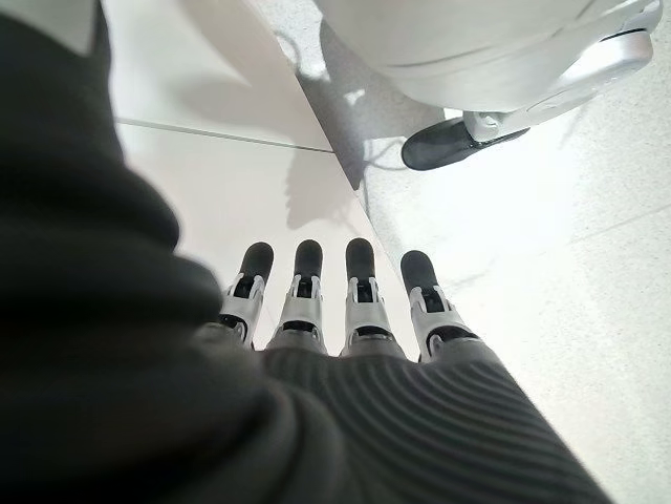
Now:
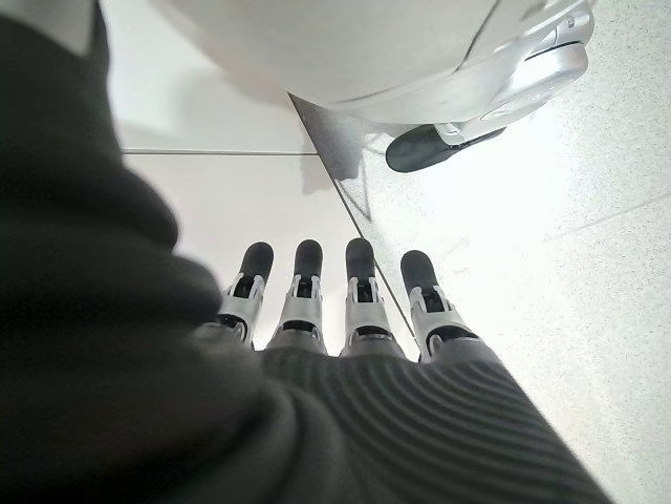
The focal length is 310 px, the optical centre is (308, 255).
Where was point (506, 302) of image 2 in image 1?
[532, 308]
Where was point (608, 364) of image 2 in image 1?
[641, 373]
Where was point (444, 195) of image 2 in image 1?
[463, 195]
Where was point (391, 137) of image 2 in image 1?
[408, 134]
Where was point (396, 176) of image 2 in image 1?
[413, 175]
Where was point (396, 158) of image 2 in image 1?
[413, 155]
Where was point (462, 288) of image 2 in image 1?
[484, 292]
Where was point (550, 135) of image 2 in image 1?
[577, 131]
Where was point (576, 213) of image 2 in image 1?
[605, 213]
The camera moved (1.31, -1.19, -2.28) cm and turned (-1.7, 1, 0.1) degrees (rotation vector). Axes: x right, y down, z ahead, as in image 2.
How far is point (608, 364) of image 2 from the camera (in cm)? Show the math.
Match in image 1: (641, 373)
Lens distortion: too large to triangulate
Estimated depth ≈ 50.7 cm
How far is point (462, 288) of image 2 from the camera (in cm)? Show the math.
Match in image 1: (484, 292)
Lens distortion: small
With the camera's turn undone = (484, 292) rotated by (1.7, -1, -0.1) degrees = (476, 282)
Disparity in x = 476 - 462 = 14 px
Pixels from centre = 476 - 308 = 168 px
Depth = (focal length * move right - pixels from centre * move ahead) / disparity = (310 * 1.31 - 168 * (-2.28)) / 14 = (406.1 - (-383.04)) / 14 = 789.14 / 14 = 56.4 cm
